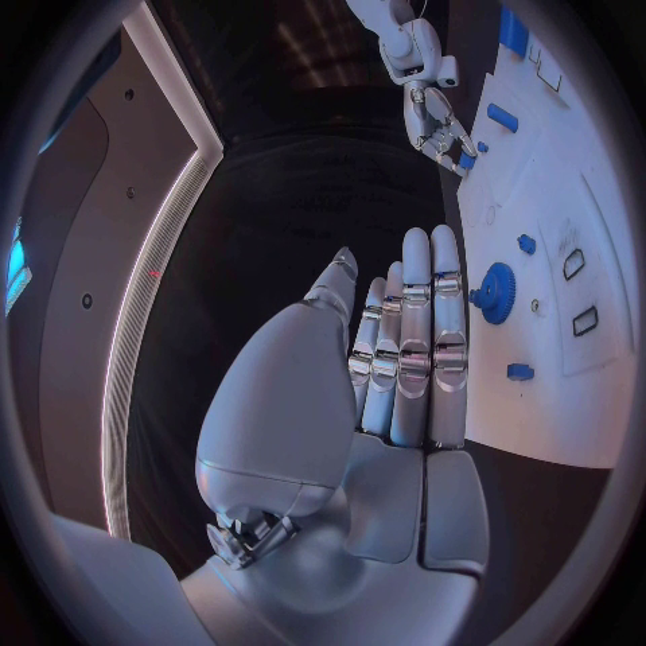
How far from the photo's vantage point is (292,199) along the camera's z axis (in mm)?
873

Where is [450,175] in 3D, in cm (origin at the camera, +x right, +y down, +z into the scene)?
(30.7, -29.6, 33.6)

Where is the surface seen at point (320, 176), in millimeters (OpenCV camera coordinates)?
(-34, -637, 868)

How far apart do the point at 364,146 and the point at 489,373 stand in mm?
1116

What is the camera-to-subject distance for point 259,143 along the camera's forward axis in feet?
3.873

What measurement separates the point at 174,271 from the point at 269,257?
0.886 metres

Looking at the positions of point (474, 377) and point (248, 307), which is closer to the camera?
point (474, 377)

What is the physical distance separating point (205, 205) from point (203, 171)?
0.394 m

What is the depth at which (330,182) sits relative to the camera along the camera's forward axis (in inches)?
33.07

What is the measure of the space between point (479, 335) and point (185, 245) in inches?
64.02

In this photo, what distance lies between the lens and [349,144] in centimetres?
89.0

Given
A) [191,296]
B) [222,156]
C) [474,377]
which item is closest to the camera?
[474,377]

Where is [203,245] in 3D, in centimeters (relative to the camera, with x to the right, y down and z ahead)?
(-81.2, -41.1, 99.6)

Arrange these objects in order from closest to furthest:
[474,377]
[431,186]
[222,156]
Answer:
1. [474,377]
2. [431,186]
3. [222,156]

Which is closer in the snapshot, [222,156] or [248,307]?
[248,307]

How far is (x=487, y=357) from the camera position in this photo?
7.03 inches

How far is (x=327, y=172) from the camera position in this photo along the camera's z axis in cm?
86.4

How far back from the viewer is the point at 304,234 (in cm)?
79.3

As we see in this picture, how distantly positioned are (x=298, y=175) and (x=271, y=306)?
0.654 meters

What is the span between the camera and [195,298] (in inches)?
35.34

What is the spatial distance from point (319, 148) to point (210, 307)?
0.993 metres

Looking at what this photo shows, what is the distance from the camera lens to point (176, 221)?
3.586ft

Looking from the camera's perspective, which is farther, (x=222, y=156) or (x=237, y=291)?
(x=222, y=156)
